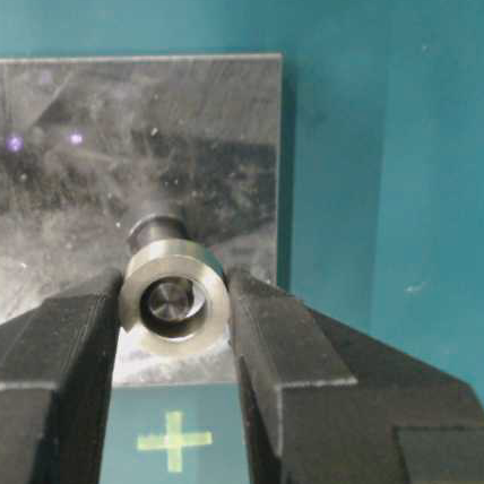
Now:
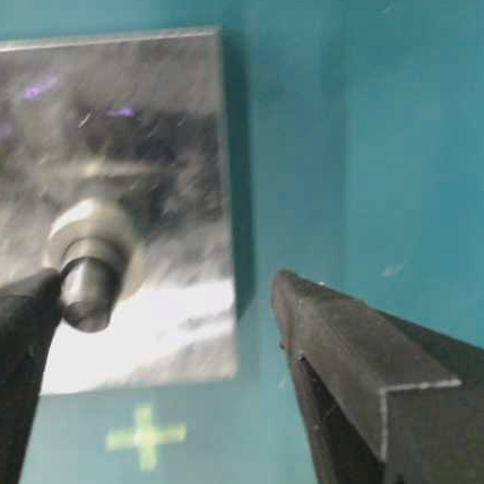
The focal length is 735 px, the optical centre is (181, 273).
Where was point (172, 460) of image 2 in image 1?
[198, 464]
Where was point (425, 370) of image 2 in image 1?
on the gripper
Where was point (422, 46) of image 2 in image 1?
[454, 83]
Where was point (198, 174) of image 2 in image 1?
[254, 185]
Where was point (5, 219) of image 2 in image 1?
[72, 220]
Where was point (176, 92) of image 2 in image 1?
[241, 109]
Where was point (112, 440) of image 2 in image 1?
[142, 440]
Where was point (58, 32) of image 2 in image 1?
[128, 51]
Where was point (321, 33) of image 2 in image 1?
[365, 66]
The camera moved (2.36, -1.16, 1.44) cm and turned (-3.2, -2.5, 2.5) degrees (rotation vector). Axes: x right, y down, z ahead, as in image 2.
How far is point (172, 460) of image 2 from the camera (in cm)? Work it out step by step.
Same point in image 1: (198, 464)
Lens distortion: small
With the camera's turn undone = (198, 464) rotated by (3.2, 2.5, -2.5) degrees = (237, 420)
Disparity in x = 237 - 172 = 65 px
Pixels from centre = 237 - 181 = 56 px
Depth = (focal length * move right - pixels from centre * move ahead) / disparity = (735 * 2.36 - 56 * 1.44) / 65 = (1734.6 - 80.64) / 65 = 1653.96 / 65 = 25.4 cm
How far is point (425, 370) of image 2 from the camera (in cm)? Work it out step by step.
Same point in image 1: it moves with the camera, so can't triangulate
Estimated depth ~ 9.6 cm
